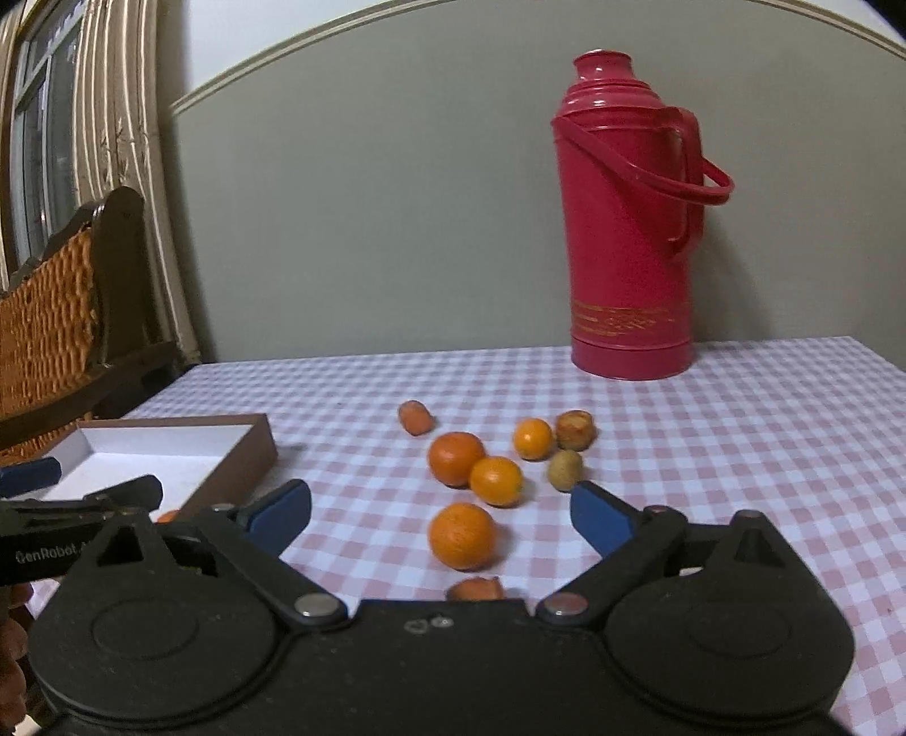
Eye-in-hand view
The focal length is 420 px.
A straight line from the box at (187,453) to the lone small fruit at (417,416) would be 10 in long.
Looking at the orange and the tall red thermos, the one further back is the tall red thermos.
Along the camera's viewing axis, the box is 15 in out.
